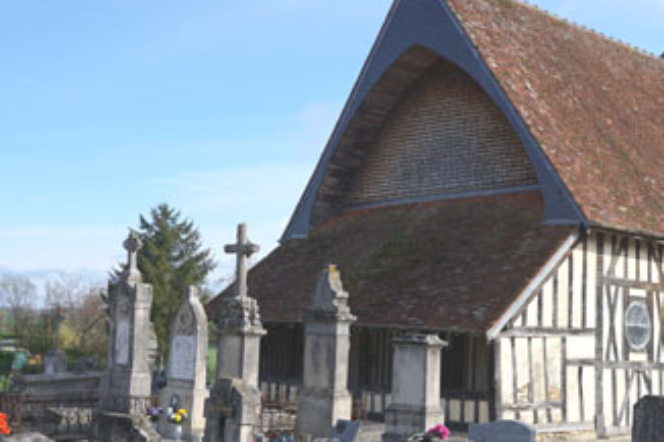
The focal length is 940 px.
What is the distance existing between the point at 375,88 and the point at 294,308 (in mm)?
5920

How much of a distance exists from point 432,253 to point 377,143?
17.6ft

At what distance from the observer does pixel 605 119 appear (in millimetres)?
21209

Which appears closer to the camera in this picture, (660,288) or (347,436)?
(347,436)

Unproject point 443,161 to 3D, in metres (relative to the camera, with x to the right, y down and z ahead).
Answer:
(2.66, -1.41, 22.42)

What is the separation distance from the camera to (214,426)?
993cm

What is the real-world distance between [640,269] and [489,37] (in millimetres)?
6187

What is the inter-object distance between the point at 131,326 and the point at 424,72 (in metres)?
9.80

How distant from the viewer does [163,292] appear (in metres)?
40.2

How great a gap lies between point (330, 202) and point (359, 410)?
6935 mm

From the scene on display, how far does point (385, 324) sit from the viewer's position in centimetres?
1840

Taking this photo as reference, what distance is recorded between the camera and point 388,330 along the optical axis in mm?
19527

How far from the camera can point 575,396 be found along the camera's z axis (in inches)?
713

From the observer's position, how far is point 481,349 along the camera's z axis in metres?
18.1

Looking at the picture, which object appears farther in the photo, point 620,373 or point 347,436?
point 620,373

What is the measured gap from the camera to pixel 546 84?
20.8 meters

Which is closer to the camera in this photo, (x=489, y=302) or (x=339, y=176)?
(x=489, y=302)

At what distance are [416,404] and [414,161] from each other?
9083mm

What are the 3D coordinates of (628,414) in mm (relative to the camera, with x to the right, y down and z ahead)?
(6226, 4080, 18921)

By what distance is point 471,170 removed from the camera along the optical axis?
21.6 m

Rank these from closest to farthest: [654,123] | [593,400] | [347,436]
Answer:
1. [347,436]
2. [593,400]
3. [654,123]

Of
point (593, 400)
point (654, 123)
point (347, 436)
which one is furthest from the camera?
point (654, 123)

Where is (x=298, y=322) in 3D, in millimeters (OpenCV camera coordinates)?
(-698, 2236, 20880)
